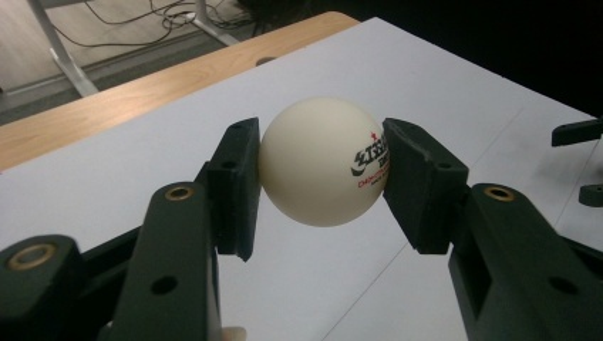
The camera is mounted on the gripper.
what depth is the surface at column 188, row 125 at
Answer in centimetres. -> About 34.9 cm.
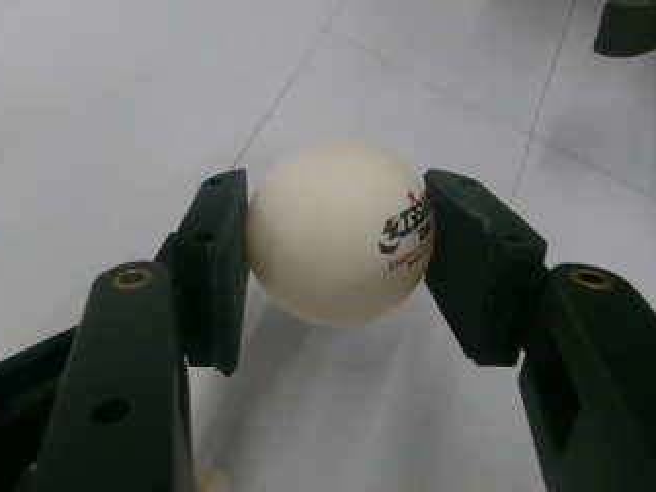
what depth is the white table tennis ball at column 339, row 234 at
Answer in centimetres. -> About 7.1 cm.
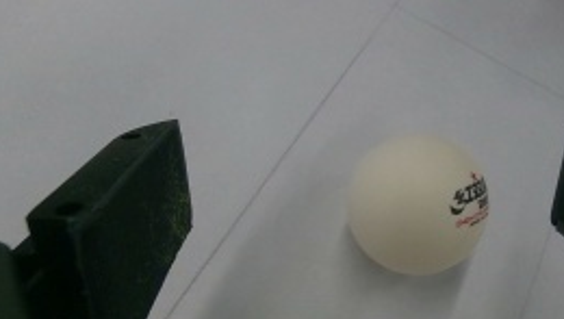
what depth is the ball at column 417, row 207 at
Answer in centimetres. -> About 11.4 cm.
